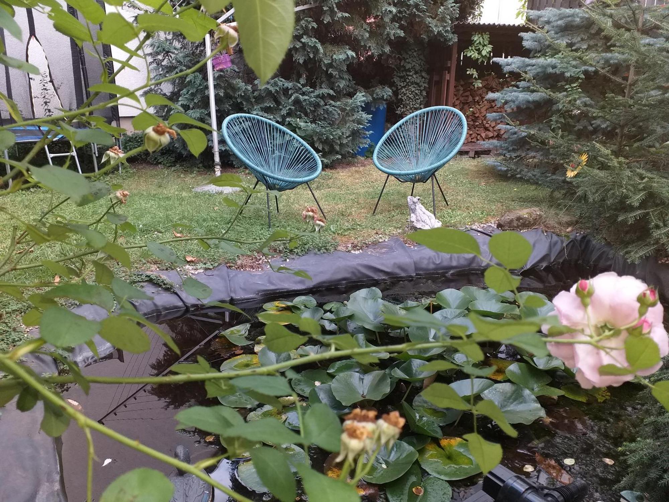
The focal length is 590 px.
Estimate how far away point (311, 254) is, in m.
3.561
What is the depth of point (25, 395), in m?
1.480
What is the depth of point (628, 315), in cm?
140.8
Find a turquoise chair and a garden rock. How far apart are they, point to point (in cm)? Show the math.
Turquoise chair: at (271, 154), depth ≈ 471.8 cm
Garden rock: at (521, 219), depth ≈ 401.2 cm
Gap across the image ≈ 186.1 cm
Depth gap = 471.8 - 401.2 = 70.6 cm
Straight-line distance = sqrt(gap across the image^2 + depth gap^2) = sqrt(186.1^2 + 70.6^2) = 199.0 cm
